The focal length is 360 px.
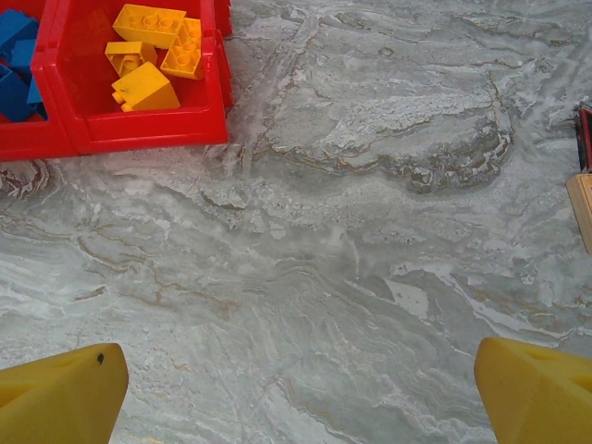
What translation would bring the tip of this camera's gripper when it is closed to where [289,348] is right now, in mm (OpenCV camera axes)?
(-7, 52, 158)

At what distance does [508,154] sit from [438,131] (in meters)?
0.059

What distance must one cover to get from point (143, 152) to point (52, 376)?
0.274 metres

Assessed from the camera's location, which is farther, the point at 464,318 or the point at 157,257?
the point at 157,257

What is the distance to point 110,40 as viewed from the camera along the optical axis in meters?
0.327

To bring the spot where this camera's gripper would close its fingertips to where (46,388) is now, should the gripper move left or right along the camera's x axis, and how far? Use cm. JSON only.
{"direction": "left", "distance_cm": 4.8}

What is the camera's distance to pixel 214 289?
26.9 cm

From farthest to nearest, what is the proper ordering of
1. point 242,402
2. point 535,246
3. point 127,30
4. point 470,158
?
1. point 127,30
2. point 470,158
3. point 535,246
4. point 242,402

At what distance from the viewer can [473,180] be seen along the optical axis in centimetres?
29.2

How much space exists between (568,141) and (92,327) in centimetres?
40.8

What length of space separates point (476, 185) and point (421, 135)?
62mm

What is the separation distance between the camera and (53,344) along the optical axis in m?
0.259

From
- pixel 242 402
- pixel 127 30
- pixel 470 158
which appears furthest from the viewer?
pixel 127 30

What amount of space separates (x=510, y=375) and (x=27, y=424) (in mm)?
96

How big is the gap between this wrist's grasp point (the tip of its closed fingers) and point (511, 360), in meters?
0.049

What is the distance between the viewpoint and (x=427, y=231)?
0.913ft

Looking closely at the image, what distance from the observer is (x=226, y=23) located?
0.342 m

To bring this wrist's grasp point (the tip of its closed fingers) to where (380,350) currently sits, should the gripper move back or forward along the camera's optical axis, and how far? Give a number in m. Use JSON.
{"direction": "forward", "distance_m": 0.155}

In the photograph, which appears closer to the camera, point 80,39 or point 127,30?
point 80,39

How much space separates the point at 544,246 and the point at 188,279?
270 millimetres

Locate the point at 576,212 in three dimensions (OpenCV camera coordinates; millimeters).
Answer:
(216, -8, 276)

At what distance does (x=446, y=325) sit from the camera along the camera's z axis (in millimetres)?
253

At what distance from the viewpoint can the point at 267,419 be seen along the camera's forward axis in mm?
236

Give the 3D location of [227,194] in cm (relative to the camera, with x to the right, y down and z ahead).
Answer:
(-5.8, -2.3, 29.7)

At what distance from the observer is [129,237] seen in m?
0.287

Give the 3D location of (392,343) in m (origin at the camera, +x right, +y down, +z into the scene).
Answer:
(0.066, 0.084, 0.250)
